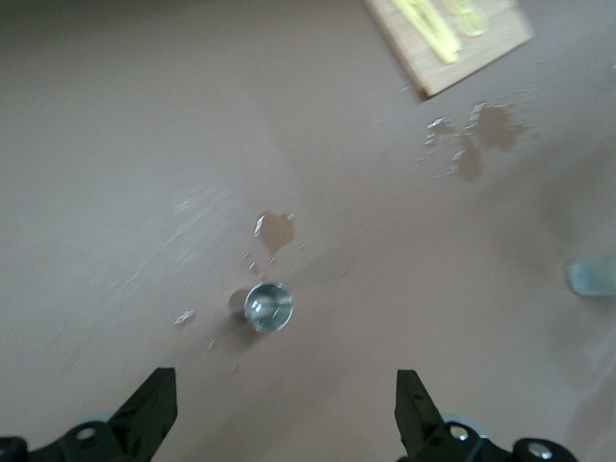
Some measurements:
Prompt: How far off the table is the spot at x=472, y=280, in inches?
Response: 0.0 inches.

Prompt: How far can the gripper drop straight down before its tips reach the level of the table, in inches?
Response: 12.2 inches.

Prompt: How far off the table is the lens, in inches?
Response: 18.6 inches.

